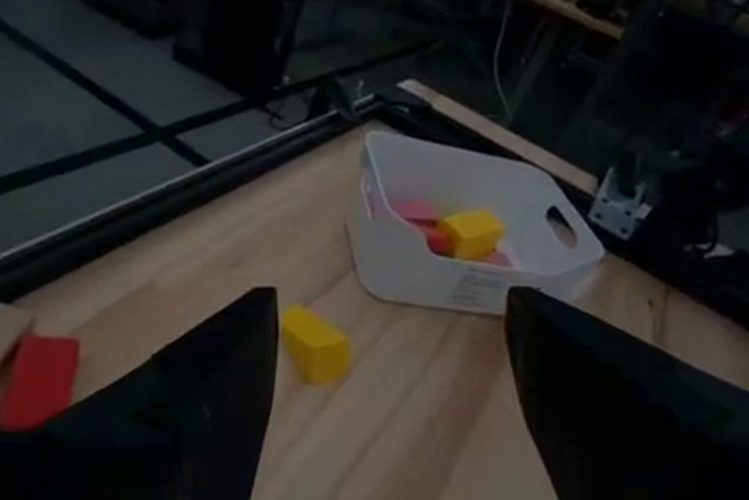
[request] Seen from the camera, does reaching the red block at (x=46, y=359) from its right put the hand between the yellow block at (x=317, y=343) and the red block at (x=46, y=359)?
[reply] yes
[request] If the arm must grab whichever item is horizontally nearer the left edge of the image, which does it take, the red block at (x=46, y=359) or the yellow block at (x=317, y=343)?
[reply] the red block
